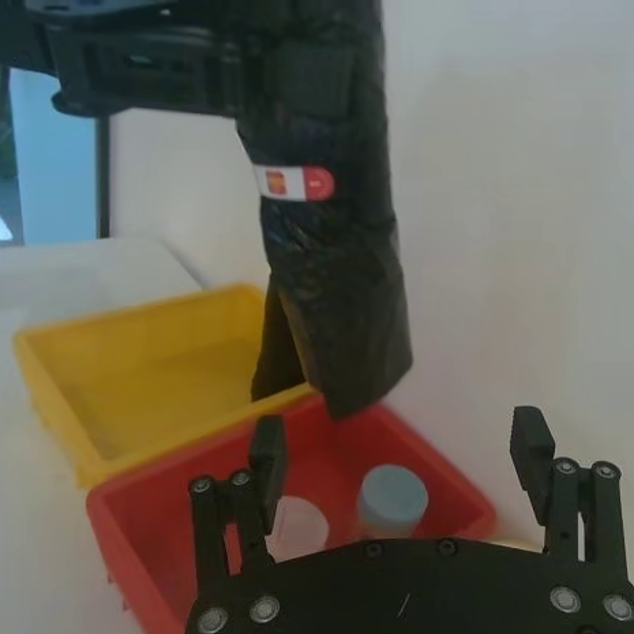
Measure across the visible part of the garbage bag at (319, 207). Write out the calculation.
Actual size: about 4.3 cm
Edge pixels: (261, 211), (392, 203)
Apparent size = sqrt((392 - 261)^2 + (211 - 203)^2) = 131 px
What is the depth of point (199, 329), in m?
0.567
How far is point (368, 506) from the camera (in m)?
0.370
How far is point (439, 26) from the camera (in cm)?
37.6
